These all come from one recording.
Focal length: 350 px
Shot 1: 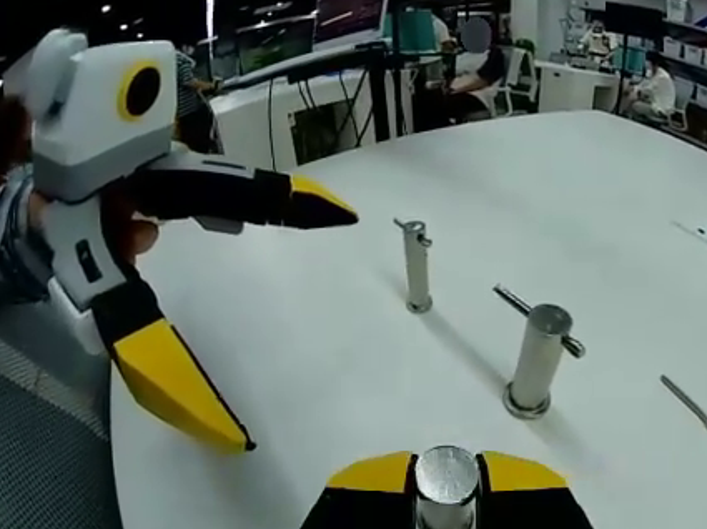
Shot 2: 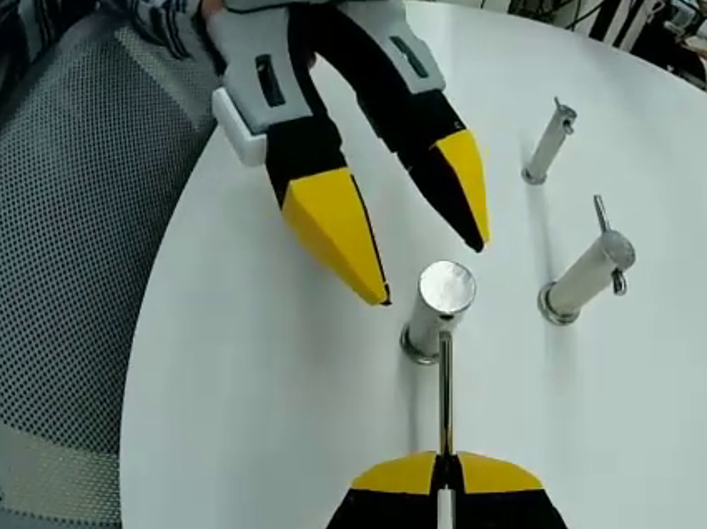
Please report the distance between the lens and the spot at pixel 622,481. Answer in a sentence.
Its depth is about 0.119 meters.

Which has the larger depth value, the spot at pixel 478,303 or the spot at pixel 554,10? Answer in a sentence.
The spot at pixel 554,10 sits farther back.

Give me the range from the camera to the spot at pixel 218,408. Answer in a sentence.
It's 0.160 meters away.

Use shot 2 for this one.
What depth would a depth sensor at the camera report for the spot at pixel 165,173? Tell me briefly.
0.251 meters.

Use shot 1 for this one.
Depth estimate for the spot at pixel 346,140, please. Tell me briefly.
About 2.304 meters.

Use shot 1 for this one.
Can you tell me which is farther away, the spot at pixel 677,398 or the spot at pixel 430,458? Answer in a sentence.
The spot at pixel 677,398 is further.

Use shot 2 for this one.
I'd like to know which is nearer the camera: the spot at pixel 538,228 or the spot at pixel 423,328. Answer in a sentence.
It looks like the spot at pixel 423,328 is nearer.

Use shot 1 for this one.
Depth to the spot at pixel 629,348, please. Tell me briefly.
Roughly 0.169 meters.

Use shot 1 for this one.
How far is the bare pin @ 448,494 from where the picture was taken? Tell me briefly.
Looks like 0.083 meters.

